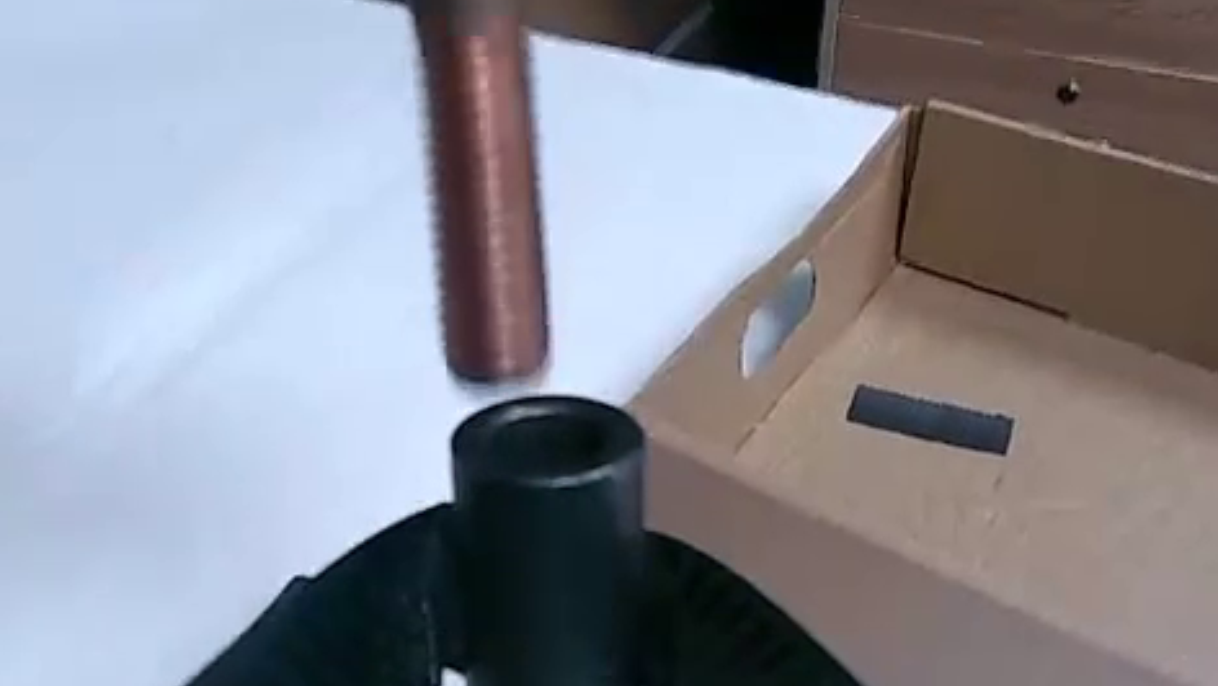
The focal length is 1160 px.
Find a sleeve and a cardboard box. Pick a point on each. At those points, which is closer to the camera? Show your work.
Sleeve: pixel (550, 581), depth ≈ 12.2 cm
Cardboard box: pixel (958, 622), depth ≈ 26.2 cm
Comparison: 12.2 < 26.2
Answer: sleeve
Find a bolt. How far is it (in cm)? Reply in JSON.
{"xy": [473, 156], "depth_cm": 10.4}
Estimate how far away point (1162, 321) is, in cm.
40.1
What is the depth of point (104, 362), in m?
0.42
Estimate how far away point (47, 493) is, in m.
0.38
